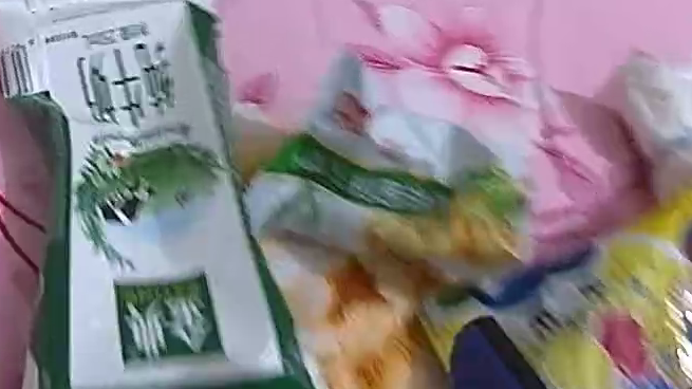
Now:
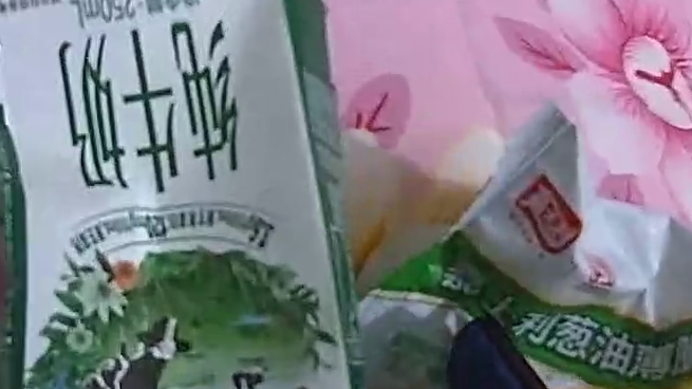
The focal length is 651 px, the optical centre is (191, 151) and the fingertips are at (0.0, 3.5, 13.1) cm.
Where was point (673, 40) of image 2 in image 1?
[491, 44]
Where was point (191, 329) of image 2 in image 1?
[153, 182]
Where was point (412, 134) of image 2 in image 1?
[281, 103]
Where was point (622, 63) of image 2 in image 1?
[442, 62]
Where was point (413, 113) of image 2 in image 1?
[282, 92]
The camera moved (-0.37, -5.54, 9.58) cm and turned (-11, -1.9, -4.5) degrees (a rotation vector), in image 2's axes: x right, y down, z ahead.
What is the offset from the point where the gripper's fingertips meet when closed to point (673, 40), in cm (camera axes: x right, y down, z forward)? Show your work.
Same point in image 1: (491, 44)
Lens distortion: too large to triangulate
Depth ≈ 17.1 cm
Right of the camera ≈ 16.1 cm
Down from the camera ≈ -3.7 cm
Offset = (right, down, depth) − fingertips = (16.1, -3.7, 17.1) − (0.0, 3.5, 13.1) = (16.1, -7.2, 4.0) cm
Between the fingers? no
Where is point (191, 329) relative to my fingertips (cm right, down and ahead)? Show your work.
Same point in image 1: (153, 182)
Lens distortion: small
Corrected for the turn = (153, 182) rotated by (11, 1.9, 4.5) degrees = (177, 54)
Parallax in y = 54 − 329 = -275 px
Pixels from centre = 54 − 151 = -97 px
Depth = (focal length × move down − pixels from centre × move ahead) / parallax = (651 × (-5.54) − (-97) × 9.58) / (-275) = (-3606.54 − (-929.26)) / (-275) = -2677.28 / (-275) = 9.7 cm
Right of the camera = (x − centre x) × depth / focal length = (191 − 191) × 9.7 / 651 = 0.0 cm
Down from the camera = (y − centre y) × depth / focal length = (329 − 151) × 9.7 / 651 = 2.7 cm
Offset = (right, down, depth) − fingertips = (0.0, 2.7, 9.7) − (0.0, 3.5, 13.1) = (0.0, -0.8, -3.4) cm
Between the fingers? maybe
